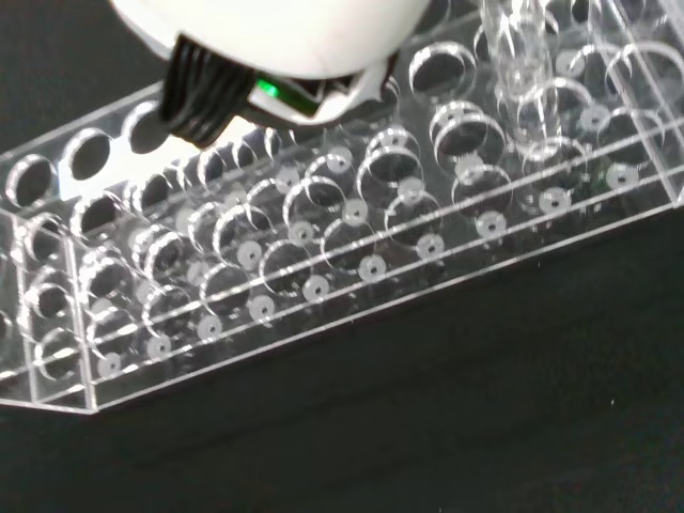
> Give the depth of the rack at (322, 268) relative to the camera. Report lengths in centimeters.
26.3 centimeters.
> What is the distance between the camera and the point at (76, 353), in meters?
Close to 0.288 meters.
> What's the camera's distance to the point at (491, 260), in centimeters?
24.7 centimeters or so.
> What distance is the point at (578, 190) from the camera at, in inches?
That's 9.5 inches.
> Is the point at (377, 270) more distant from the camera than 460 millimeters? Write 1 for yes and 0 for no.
0
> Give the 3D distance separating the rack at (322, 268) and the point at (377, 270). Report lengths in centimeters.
Just about 2.3 centimeters.
